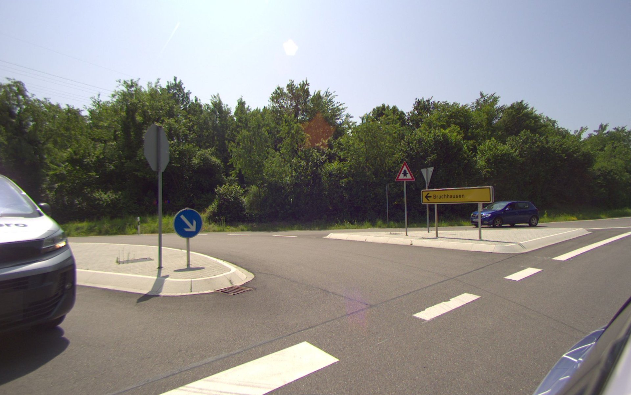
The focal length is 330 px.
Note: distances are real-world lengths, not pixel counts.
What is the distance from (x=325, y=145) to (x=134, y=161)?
17117mm

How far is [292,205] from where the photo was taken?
24.6 meters

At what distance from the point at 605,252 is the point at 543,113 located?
42.3 metres

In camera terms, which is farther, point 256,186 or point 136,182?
point 136,182

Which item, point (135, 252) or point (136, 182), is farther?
point (136, 182)

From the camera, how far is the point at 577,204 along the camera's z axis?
33922mm

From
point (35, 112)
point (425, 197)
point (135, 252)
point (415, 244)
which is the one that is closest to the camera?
point (135, 252)

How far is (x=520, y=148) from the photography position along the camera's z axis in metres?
29.0

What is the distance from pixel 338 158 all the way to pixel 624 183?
108ft

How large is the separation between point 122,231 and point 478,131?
3603 centimetres

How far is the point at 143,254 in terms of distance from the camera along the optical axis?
8.55 metres

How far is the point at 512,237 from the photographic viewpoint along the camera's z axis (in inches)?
421

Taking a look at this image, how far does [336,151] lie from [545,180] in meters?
20.4

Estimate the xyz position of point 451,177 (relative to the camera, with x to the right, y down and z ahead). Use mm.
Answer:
(11278, -1224, 26313)

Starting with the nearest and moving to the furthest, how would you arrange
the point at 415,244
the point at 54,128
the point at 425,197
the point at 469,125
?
the point at 415,244 < the point at 425,197 < the point at 54,128 < the point at 469,125

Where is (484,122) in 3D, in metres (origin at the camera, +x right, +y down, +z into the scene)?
(20.10, -7.95, 37.81)

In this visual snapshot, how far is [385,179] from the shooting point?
82.8 ft

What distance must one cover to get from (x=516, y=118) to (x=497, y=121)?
277 centimetres

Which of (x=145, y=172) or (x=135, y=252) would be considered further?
(x=145, y=172)

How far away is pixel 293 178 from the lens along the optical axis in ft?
78.9

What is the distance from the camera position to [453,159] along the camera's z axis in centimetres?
2648

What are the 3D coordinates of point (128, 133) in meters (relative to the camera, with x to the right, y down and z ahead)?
(-16.52, -5.24, 29.58)

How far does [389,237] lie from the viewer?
1202 cm
